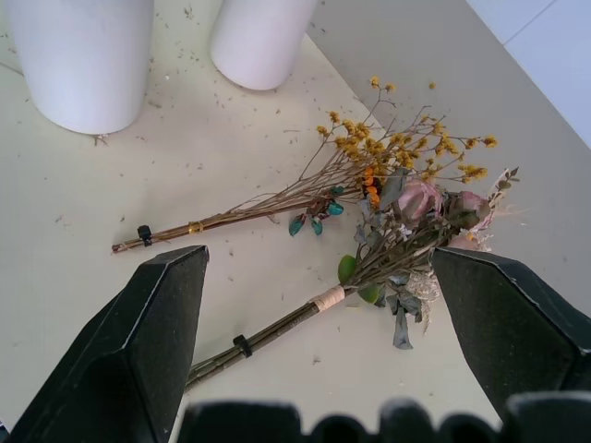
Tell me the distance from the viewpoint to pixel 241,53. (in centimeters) 31.7 cm
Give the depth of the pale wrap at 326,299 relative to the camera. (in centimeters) 28.1 cm
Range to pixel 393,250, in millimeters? 301 mm
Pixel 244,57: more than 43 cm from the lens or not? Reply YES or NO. NO
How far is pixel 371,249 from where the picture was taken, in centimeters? 31.3 cm
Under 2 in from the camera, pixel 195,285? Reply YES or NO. NO
